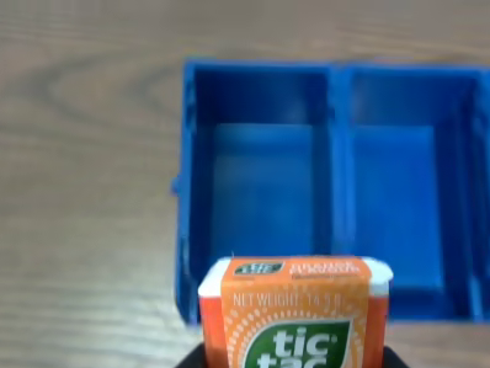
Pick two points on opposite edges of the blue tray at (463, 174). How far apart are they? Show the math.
Real size ~ 17.3 cm
Opposite edges: (421, 67), (421, 319)
Size in the image = 319 - 67 = 252 px
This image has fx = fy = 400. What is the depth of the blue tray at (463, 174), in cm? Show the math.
Distance = focal length * real size / size in the image = 400 * 17.3 / 252 = 27.5 cm
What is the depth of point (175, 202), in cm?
31.9
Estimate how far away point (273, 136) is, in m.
0.330
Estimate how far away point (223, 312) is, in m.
0.072
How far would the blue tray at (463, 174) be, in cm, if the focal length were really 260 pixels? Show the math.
Distance = focal length * real size / size in the image = 260 * 17.3 / 252 = 17.8 cm
